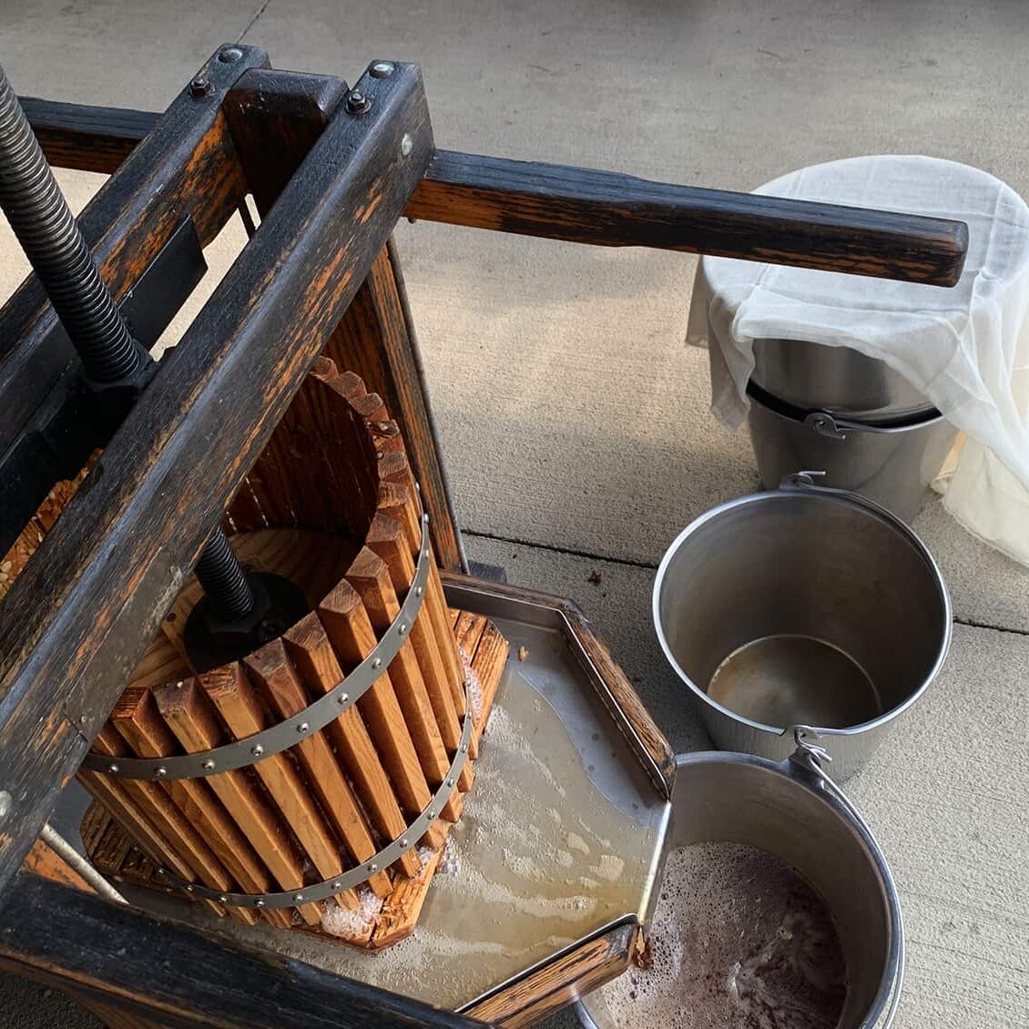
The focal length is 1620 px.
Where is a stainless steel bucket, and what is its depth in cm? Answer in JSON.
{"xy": [801, 619], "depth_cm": 189.6}
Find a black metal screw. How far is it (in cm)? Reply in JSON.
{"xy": [224, 578], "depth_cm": 130.3}
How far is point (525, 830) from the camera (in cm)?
148.5
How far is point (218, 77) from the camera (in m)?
1.333
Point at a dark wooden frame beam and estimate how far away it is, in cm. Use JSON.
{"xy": [601, 206], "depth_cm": 130.8}
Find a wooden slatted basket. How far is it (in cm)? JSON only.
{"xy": [334, 767], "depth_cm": 126.1}
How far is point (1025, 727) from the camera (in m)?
1.787
